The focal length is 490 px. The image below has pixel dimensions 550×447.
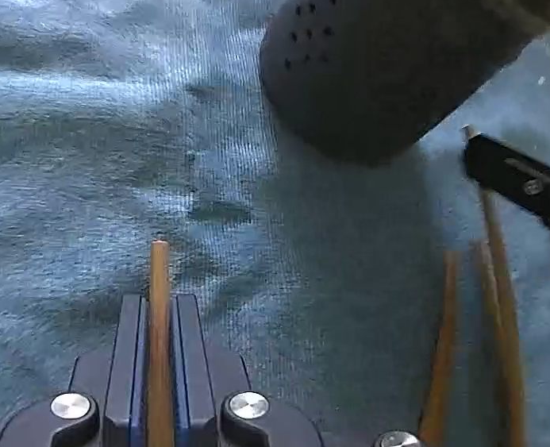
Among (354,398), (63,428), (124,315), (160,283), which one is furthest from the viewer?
(354,398)

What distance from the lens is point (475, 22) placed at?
4.65 inches

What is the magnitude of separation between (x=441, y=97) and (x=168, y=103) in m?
0.092

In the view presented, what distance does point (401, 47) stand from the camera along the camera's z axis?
13.4 cm

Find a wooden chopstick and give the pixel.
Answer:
(161, 416)

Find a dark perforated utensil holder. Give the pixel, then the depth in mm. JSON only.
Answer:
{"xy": [393, 26], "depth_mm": 130}

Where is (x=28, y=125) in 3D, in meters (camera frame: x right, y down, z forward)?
(-0.075, -0.030, 0.134)

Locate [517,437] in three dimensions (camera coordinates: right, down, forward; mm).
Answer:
(106, 88, 173)

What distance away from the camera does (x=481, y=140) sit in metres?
0.184

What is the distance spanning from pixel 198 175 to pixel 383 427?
4.15 inches

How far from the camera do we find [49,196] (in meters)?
0.131

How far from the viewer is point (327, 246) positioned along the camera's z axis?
16.8cm

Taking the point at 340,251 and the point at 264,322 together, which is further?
the point at 340,251

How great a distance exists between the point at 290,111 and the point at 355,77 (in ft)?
0.108

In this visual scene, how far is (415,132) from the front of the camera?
174mm

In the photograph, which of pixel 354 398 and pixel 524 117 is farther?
pixel 524 117

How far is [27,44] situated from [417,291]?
0.550 ft

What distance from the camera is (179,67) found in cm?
16.7

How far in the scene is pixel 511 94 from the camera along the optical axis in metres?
0.271
